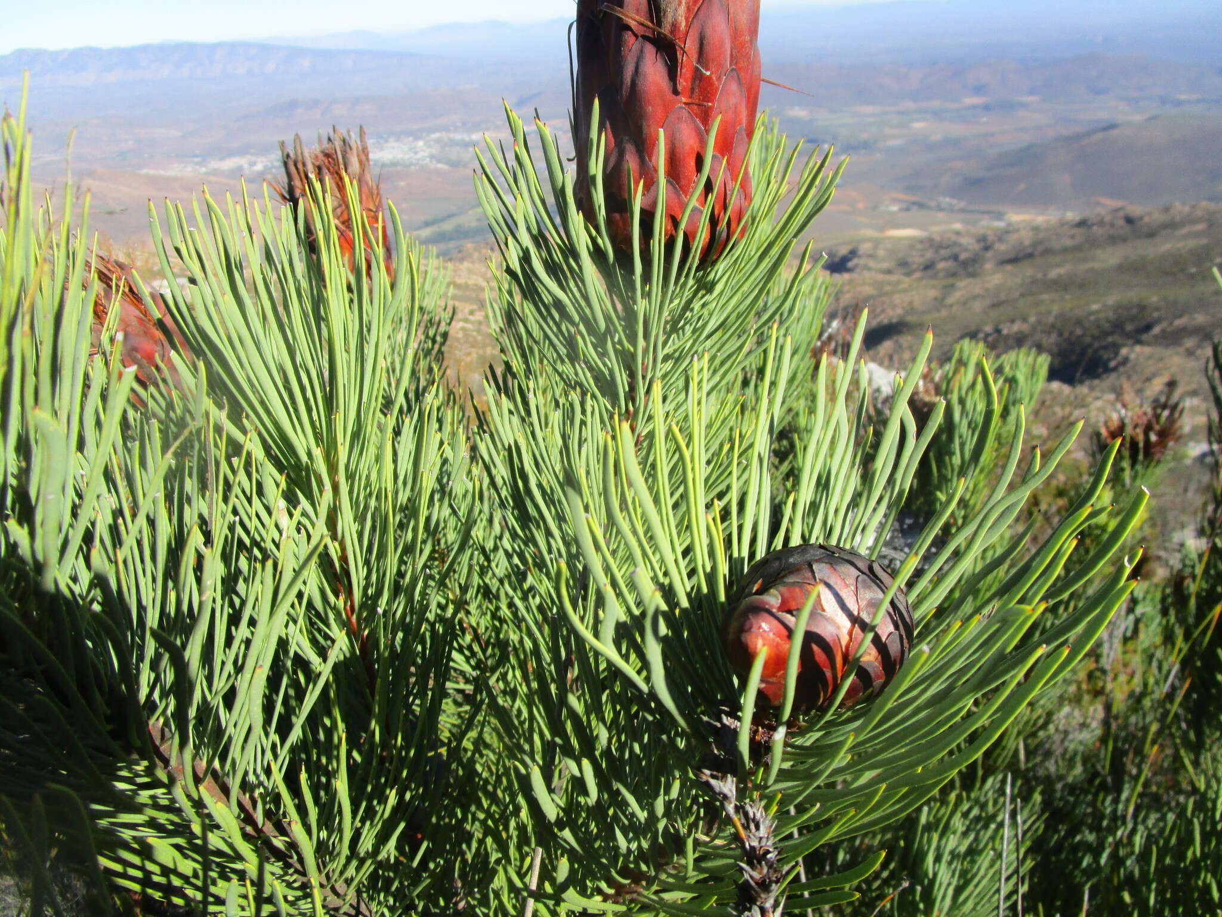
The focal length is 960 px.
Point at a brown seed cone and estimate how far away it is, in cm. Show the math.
Location: (824, 625)
Opposite edges: (728, 610), (912, 640)
Size in the image = √((912 - 728)² + (640 - 610)²) = 186 px
Actual size ≈ 5.0 cm
Distance = focal length · actual size / size in the image = 960 · 5.0 / 186 = 25.8 cm
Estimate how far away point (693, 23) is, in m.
0.33
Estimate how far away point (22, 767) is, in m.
0.27
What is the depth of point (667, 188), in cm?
34.9
